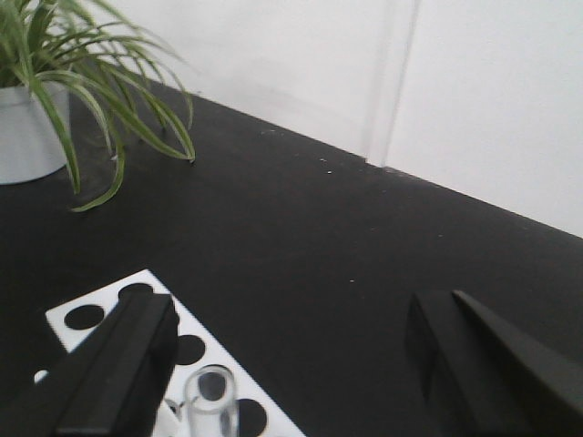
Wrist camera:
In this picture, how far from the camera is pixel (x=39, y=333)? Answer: 38.2 centimetres
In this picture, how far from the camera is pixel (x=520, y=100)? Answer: 56.9 centimetres
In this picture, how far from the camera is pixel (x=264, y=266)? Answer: 48.3 centimetres
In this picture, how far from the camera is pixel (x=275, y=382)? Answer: 36.3 centimetres
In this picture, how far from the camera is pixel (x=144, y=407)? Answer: 8.7 centimetres
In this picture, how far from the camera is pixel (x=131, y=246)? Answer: 49.0 centimetres
